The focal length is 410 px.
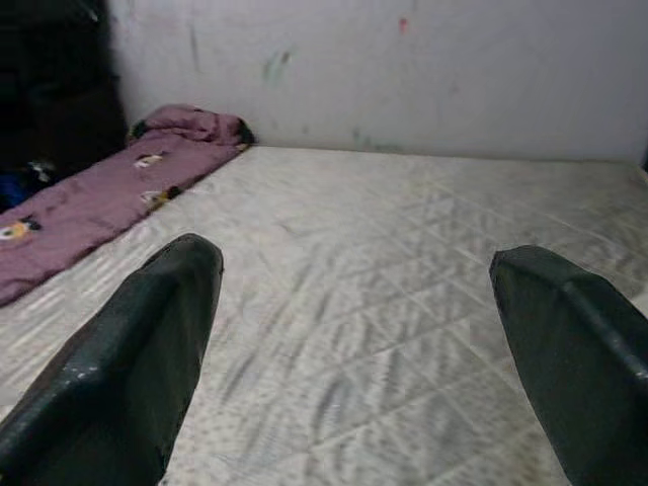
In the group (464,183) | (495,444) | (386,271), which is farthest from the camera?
(464,183)

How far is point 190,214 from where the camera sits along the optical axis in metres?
1.118

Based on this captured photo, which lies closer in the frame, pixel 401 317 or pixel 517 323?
pixel 517 323

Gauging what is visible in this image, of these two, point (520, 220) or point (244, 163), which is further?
point (244, 163)

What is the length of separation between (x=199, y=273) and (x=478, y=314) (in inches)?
28.05

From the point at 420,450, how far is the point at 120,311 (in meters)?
0.544

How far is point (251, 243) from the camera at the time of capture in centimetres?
96.6

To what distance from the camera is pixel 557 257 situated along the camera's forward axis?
8.7 cm

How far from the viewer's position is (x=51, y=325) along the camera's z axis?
77.1cm

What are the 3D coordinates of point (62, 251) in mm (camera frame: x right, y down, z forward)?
(-602, 26, 957)

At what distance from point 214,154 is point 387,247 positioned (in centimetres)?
77.6

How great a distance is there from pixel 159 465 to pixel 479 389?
1.989 feet

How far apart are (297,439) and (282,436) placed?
0.019m

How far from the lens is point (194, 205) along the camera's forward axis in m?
1.160

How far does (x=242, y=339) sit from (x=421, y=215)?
55.3 centimetres

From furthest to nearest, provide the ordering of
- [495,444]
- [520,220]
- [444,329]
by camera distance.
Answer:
1. [520,220]
2. [444,329]
3. [495,444]

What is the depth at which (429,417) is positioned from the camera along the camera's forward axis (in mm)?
559

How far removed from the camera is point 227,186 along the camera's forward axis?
1255mm

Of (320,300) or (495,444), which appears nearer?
(495,444)

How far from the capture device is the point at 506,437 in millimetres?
531

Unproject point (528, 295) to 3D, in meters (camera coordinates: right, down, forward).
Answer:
(0.043, 0.011, 0.087)

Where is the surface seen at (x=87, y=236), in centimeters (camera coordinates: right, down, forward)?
(-57.4, -0.9, 101.0)

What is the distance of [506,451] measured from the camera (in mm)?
517
